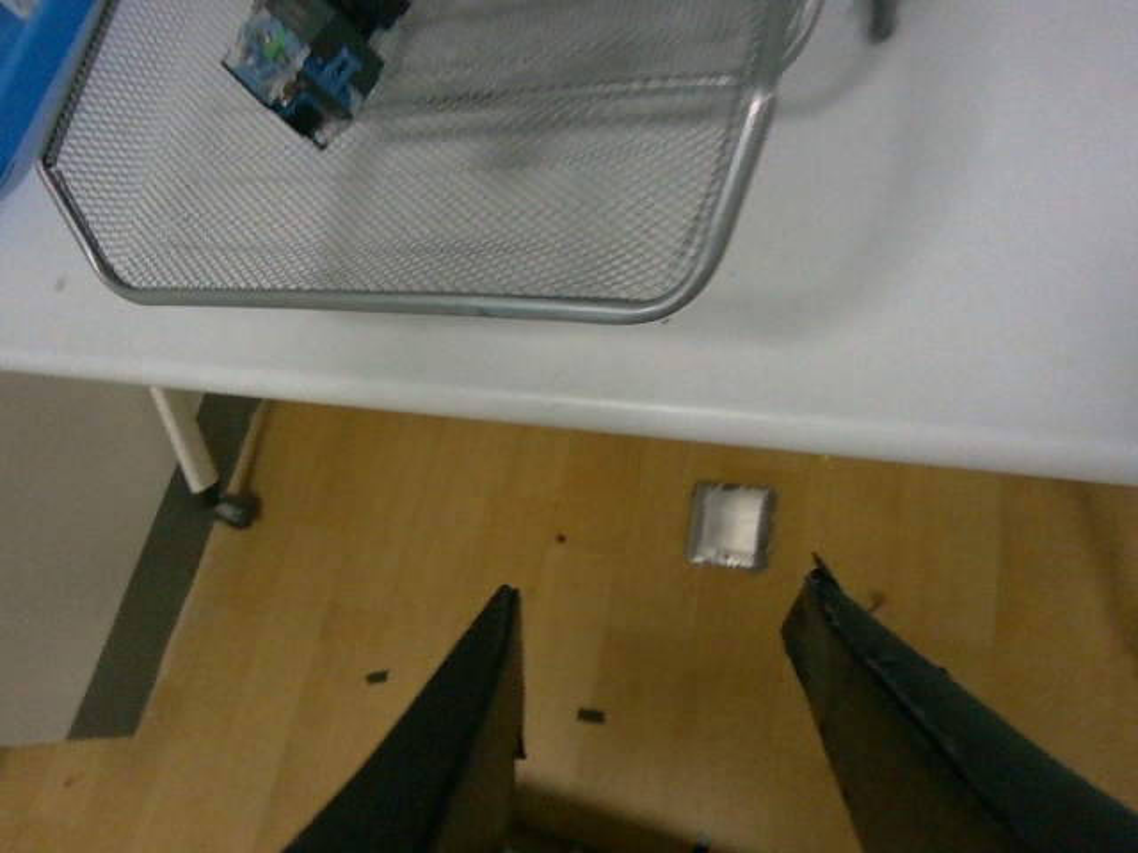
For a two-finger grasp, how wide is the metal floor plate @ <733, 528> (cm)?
10 centimetres.

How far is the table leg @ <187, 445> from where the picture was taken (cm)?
117 centimetres.

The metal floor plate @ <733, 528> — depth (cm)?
95 centimetres.

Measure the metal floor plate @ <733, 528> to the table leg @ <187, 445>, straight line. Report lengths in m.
0.89 metres.

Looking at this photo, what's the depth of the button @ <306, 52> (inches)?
9 inches.

